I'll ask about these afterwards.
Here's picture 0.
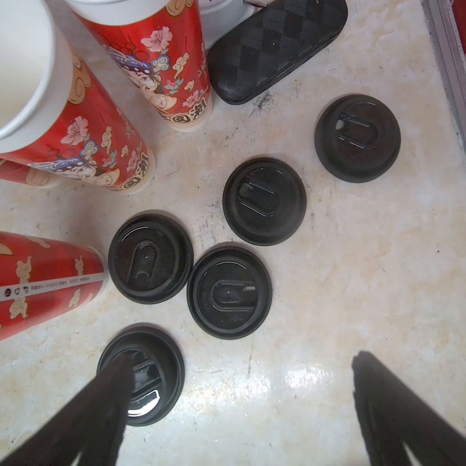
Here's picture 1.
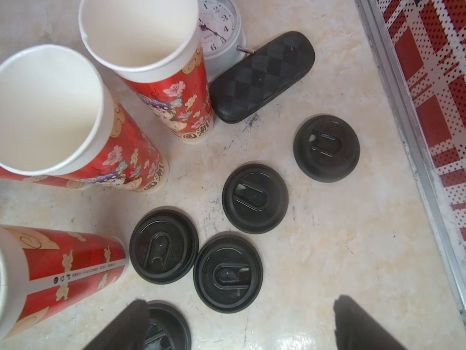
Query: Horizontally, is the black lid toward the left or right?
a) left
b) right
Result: b) right
